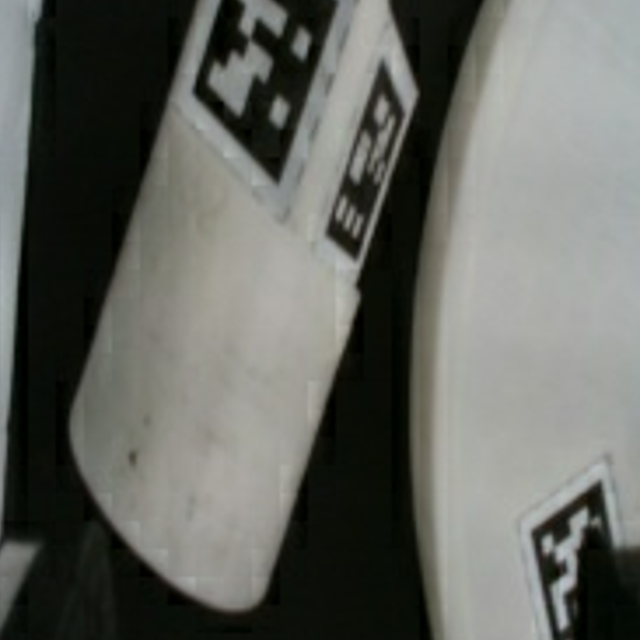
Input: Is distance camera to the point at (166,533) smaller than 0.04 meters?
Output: No
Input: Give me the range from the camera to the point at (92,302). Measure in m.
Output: 0.126
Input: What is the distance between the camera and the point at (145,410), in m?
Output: 0.094
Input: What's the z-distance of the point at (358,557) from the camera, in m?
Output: 0.140
